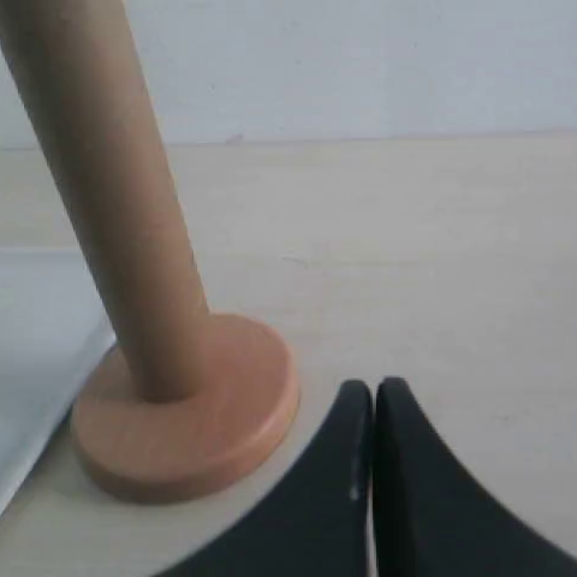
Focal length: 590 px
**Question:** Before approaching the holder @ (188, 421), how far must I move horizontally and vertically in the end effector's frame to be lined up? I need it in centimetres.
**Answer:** 10.0 cm to the left, 11.9 cm down

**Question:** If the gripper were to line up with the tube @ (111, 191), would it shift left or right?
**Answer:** left

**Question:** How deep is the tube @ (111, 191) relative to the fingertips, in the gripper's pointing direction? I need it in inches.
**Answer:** 6.1 in

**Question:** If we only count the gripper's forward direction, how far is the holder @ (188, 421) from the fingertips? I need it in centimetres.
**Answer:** 17.1 cm

